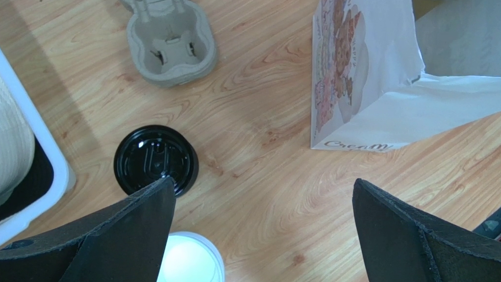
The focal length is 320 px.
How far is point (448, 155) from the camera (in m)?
0.470
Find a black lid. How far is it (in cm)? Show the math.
Position in the image: (156, 154)
Edge pixels: (114, 158), (198, 162)
Size in pixels = √((198 − 114)² + (162 − 158)²) = 84 px
Real size ≈ 9.2 cm
Distance from the camera = focal length × real size / size in pixels = 320 × 9.2 / 84 = 35.0 cm
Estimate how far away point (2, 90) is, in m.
0.357
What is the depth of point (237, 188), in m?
0.440
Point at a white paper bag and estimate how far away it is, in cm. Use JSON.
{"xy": [494, 36], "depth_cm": 29.4}
